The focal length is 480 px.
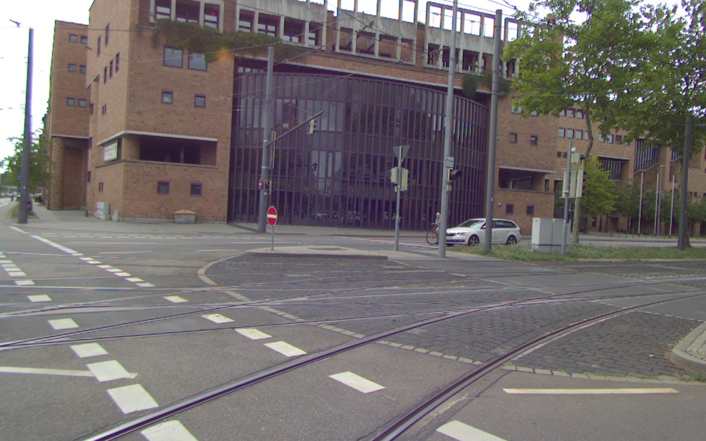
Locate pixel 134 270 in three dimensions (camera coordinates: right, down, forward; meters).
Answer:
(-4.80, 1.05, 10.46)

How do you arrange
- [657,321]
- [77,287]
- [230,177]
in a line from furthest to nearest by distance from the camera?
[230,177], [77,287], [657,321]

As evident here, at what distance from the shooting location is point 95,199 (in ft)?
142

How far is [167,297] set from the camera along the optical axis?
7.83m

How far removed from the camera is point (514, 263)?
53.8 ft

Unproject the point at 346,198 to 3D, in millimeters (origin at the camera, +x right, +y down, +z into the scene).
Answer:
(-577, -1686, 38447)

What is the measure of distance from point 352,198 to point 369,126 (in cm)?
577

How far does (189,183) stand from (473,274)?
95.9 feet

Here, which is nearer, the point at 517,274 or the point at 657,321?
the point at 657,321

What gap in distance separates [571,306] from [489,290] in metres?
1.72

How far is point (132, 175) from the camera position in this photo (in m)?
35.6

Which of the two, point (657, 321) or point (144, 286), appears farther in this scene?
point (144, 286)

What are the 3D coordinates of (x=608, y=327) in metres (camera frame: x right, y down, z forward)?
(3.67, 1.49, 7.14)

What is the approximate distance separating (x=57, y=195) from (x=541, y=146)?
177 ft

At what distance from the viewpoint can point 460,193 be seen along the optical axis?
43973 mm

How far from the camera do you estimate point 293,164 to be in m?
44.9

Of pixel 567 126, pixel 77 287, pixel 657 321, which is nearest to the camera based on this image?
pixel 657 321

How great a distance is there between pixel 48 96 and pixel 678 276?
61791 mm

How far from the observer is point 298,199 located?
125 feet

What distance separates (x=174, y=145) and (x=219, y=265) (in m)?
34.0

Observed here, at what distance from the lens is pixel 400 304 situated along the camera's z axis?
8.05 metres

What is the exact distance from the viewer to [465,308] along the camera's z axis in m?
8.00

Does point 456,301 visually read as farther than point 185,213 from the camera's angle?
No
